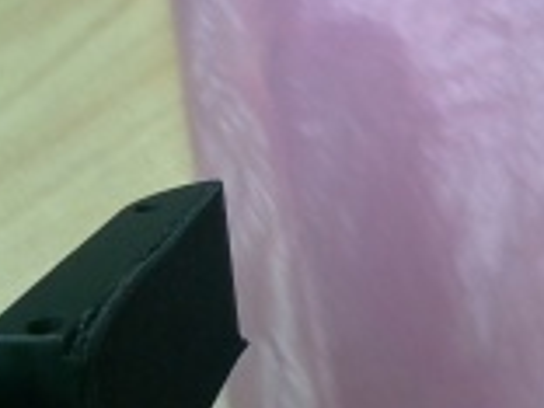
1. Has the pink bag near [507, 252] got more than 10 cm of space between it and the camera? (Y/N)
Y
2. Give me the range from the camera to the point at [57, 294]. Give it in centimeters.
The camera is 7.9 cm from the point at [57, 294].
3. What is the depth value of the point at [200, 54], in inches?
The point at [200, 54] sits about 7.5 in away.
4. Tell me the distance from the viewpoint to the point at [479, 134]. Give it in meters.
Somewhere near 0.157 m.
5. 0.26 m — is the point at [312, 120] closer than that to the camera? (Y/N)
Y
